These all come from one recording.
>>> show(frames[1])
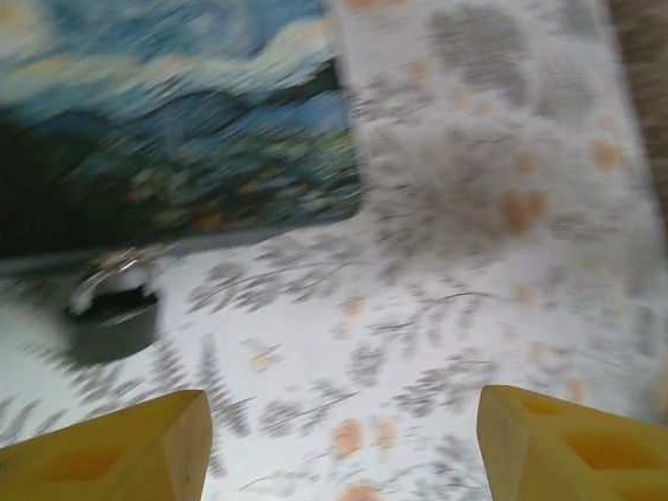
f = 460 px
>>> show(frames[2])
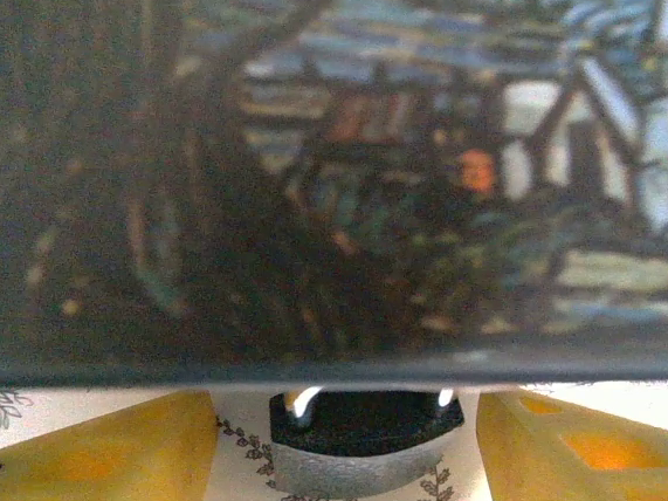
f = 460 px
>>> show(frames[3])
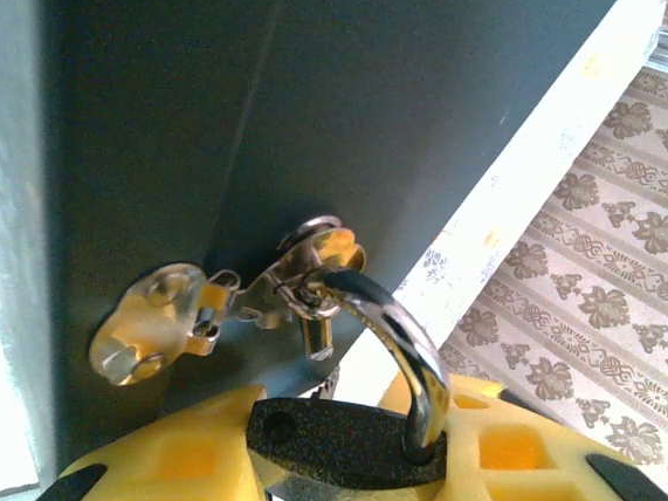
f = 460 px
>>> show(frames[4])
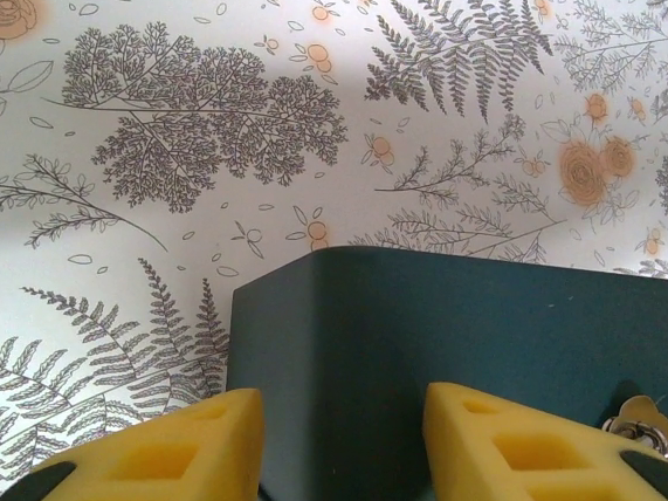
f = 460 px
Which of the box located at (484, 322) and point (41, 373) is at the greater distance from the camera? point (41, 373)
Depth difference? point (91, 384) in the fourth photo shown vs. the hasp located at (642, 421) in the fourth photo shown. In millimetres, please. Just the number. 70
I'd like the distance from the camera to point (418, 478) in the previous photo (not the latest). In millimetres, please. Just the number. 68
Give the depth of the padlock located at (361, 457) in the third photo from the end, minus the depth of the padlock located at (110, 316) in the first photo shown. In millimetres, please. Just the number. -86
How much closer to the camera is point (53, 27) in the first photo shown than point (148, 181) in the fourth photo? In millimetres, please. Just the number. 84
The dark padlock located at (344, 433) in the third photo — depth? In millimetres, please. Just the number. 70
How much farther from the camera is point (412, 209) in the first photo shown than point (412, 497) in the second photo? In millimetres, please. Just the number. 203
